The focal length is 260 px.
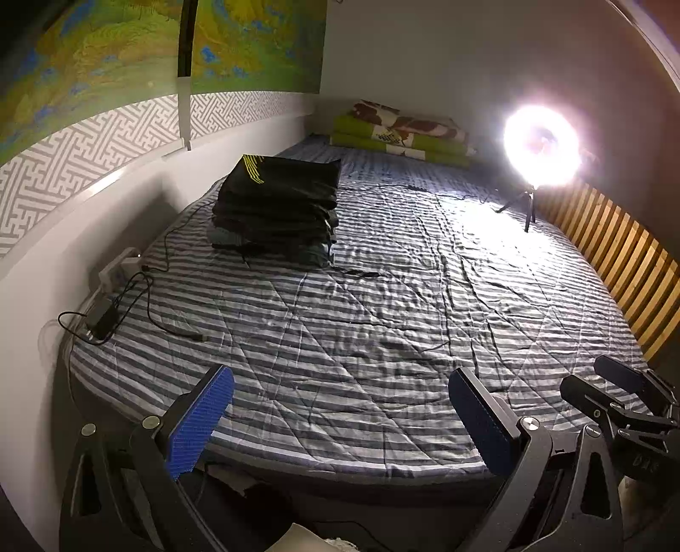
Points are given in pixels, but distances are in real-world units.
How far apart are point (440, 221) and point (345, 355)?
54.2 cm

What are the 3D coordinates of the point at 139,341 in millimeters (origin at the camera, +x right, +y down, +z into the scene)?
(-347, 90, 343)

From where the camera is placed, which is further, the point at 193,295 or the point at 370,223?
the point at 370,223

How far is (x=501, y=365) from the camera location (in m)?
0.36

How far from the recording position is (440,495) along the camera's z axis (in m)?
0.21

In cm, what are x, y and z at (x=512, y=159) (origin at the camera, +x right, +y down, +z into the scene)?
(65.0, -49.4, 75.7)

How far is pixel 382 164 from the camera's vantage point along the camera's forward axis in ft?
3.96

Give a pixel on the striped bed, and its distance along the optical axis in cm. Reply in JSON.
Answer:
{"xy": [361, 323], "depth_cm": 42.1}

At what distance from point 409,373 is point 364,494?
183 mm

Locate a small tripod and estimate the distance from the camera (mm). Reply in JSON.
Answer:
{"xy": [540, 145], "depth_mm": 643}

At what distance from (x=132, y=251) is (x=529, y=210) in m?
1.24

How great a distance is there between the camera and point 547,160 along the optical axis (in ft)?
2.12

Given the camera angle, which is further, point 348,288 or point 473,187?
point 473,187

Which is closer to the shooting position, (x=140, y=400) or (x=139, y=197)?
(x=140, y=400)

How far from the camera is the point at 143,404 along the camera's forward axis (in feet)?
0.86

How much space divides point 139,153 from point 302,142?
133.7 centimetres

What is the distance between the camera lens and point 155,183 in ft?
1.71

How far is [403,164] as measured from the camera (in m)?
1.24

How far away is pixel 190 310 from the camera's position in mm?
409
